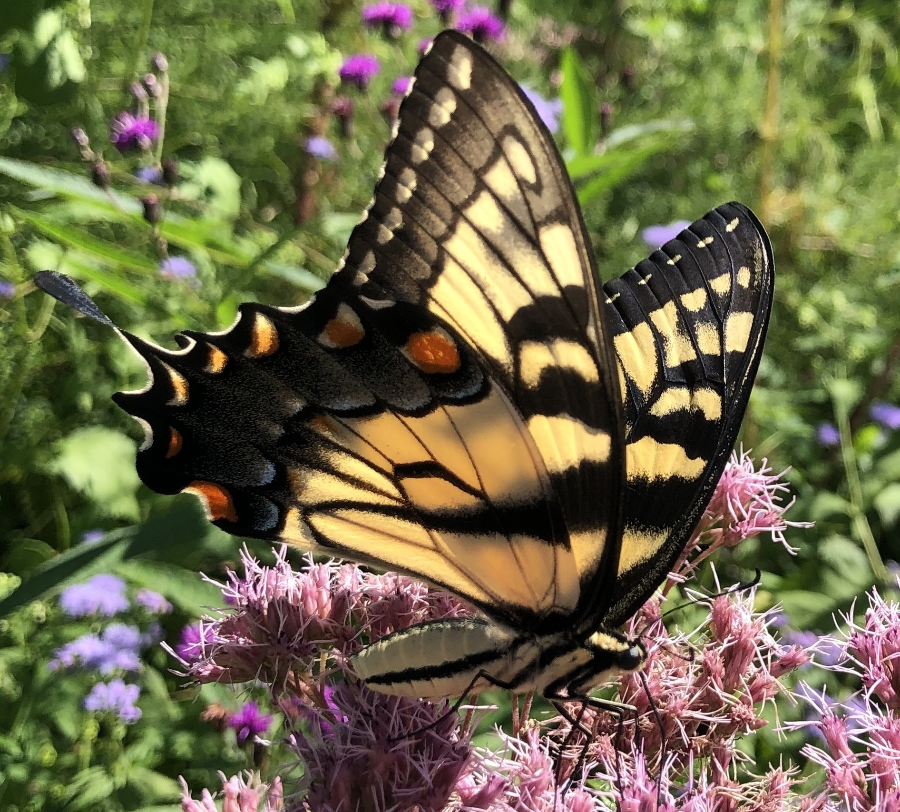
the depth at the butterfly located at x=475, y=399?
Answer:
Roughly 12.6 centimeters.
